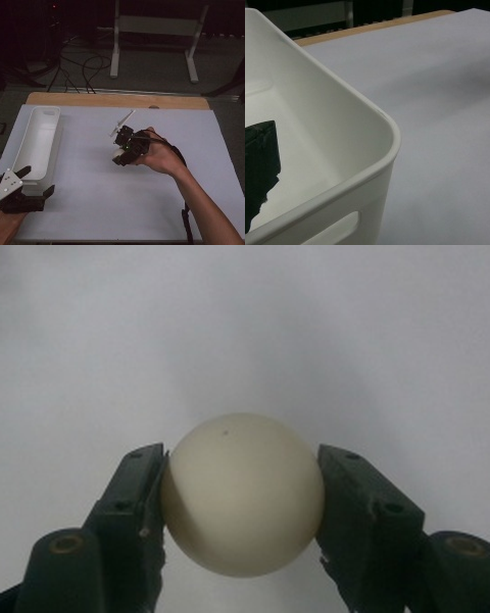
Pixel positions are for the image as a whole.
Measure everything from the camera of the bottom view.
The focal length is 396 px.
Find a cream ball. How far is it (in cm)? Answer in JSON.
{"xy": [240, 493], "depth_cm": 7.3}
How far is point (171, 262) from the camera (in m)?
0.246
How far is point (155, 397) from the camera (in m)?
0.233
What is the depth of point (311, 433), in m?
0.229
